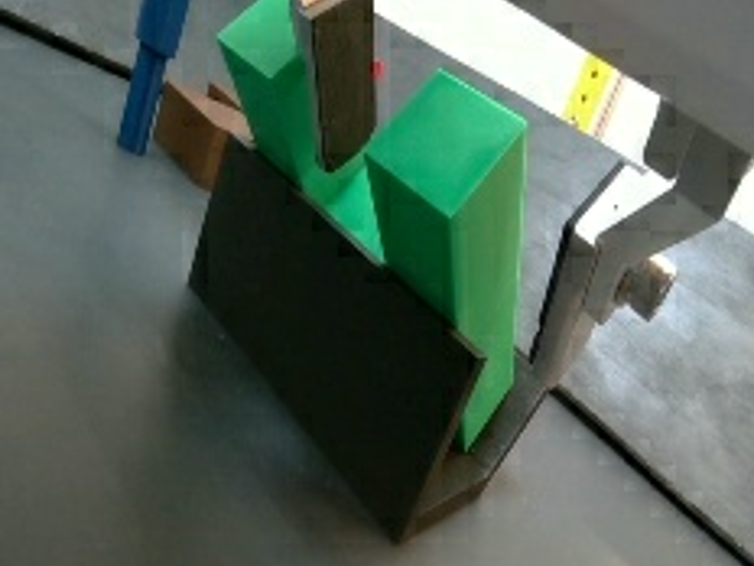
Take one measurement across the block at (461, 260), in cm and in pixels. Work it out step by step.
Physical span ≈ 3.9 cm
Edge pixels: (388, 260), (518, 260)
Span in pixels = 518 - 388 = 130 px
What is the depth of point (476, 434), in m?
0.198
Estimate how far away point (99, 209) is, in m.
0.209
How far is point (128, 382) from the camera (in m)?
0.140
